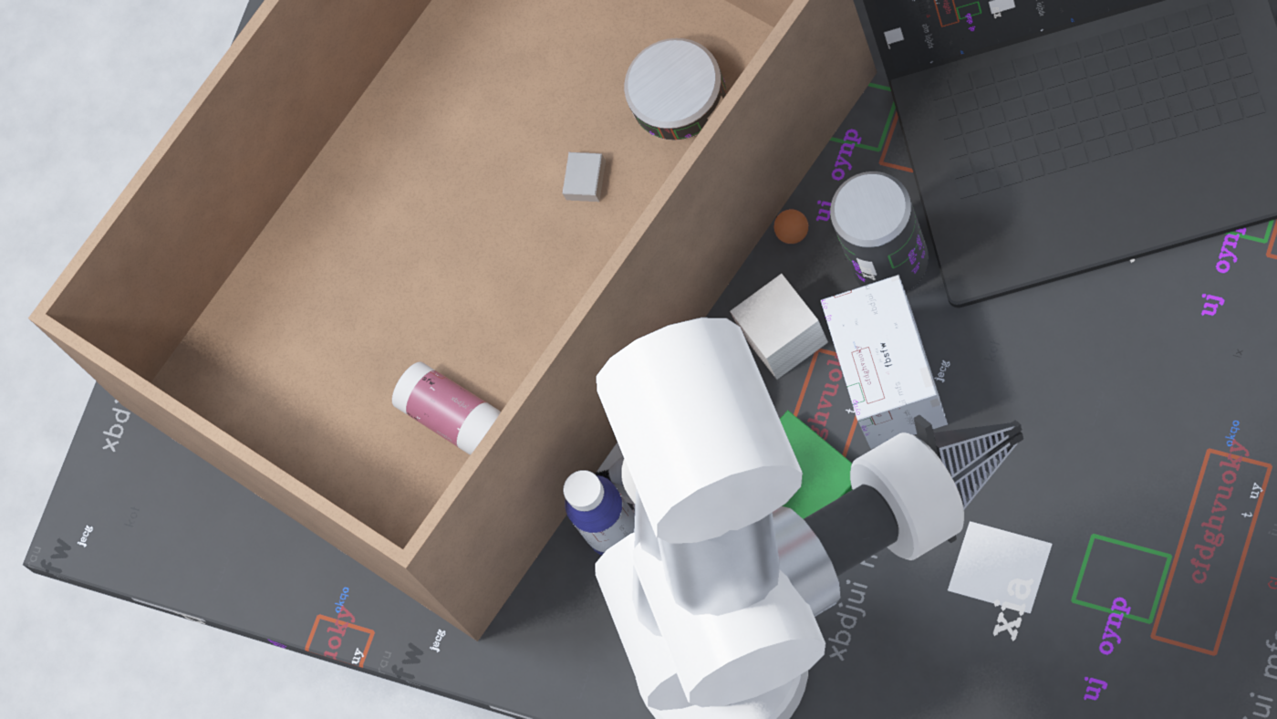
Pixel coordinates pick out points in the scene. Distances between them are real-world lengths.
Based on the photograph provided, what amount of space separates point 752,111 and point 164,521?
0.633 metres

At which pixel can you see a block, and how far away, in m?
(584,176), 2.824 m

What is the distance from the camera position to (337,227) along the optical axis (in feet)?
9.437

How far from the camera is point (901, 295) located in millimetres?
2664

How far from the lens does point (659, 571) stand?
2.319 m

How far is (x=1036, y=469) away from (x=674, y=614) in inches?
18.91

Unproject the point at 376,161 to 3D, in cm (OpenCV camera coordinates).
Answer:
(-23.2, -17.5, 289.1)

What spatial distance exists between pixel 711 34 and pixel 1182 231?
0.456m

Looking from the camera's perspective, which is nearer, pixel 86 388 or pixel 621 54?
pixel 621 54

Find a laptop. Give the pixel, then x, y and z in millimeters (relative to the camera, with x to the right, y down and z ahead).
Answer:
(1080,130), at (373, -193, 2751)

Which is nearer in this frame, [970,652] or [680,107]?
[970,652]

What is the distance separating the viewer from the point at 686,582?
2.267 metres

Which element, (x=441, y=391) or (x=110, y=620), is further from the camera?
(x=110, y=620)

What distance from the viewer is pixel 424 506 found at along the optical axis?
276.9cm

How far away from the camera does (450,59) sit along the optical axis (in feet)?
9.547

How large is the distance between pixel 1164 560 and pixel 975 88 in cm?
44.5

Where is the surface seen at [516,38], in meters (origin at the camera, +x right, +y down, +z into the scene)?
(-0.108, -0.285, 2.903)

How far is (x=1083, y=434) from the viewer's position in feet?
8.769

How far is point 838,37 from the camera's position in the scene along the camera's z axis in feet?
8.881
